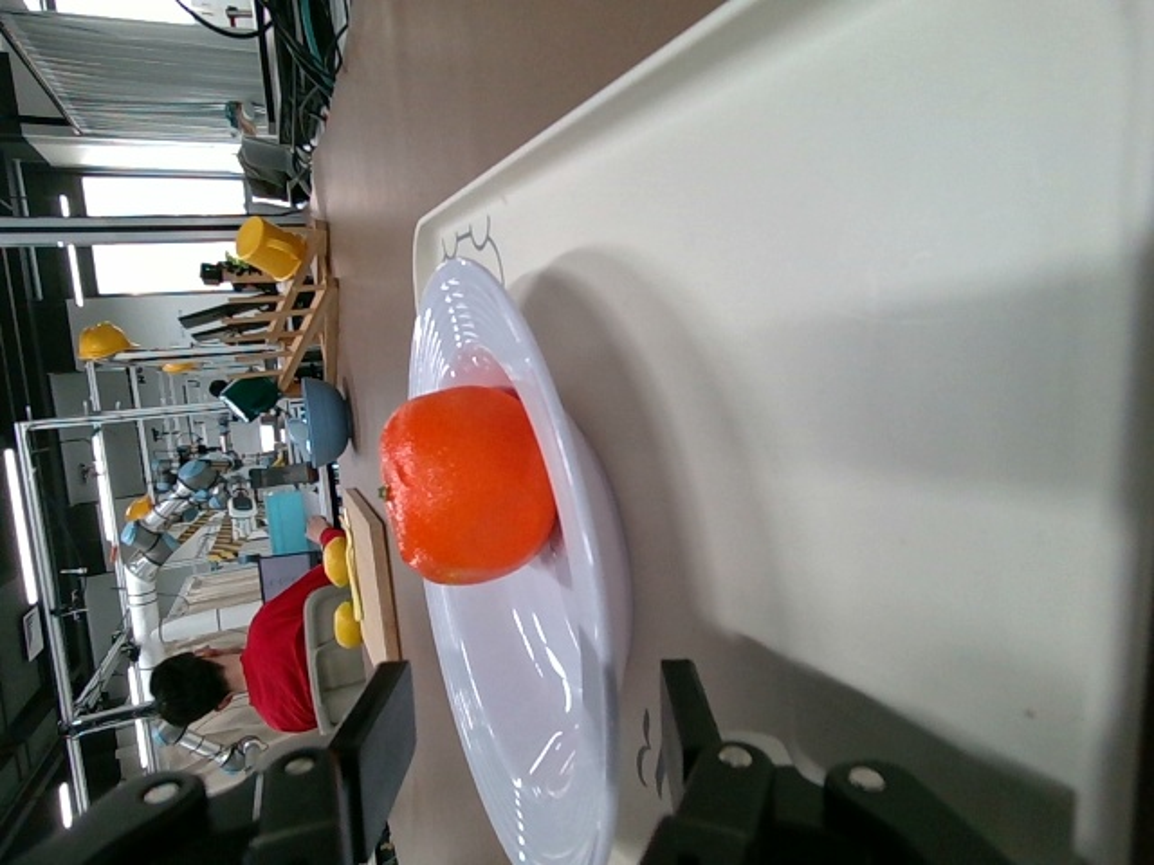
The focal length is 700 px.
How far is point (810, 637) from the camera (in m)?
0.146
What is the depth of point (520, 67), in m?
0.265
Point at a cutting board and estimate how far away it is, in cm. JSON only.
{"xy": [363, 523], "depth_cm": 86.9}
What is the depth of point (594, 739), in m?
0.175
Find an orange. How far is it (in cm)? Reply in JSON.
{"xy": [471, 509], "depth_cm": 23.7}
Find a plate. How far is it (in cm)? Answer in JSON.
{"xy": [531, 640], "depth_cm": 30.3}
